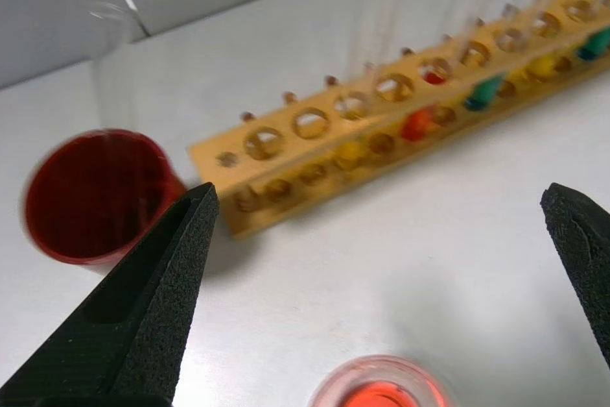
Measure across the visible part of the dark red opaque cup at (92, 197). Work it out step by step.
Real size ≈ 8.1 cm
Edge pixels: (43, 251), (149, 138)
Size in the image = √((149 - 43)² + (251 - 138)²) = 155 px
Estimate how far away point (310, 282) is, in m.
0.303
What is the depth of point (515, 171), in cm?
33.8
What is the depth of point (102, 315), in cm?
7.4
